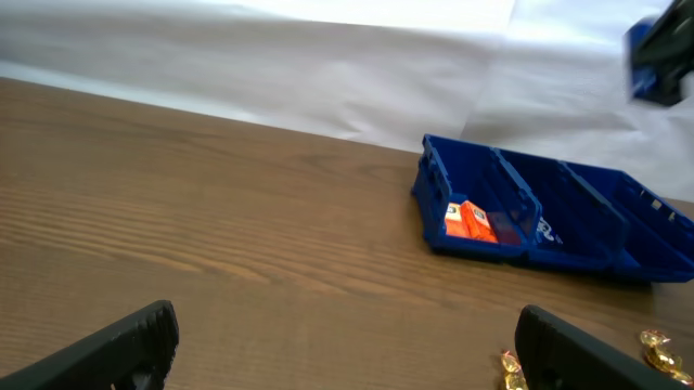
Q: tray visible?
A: yes
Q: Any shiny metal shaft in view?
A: no
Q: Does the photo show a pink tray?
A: no
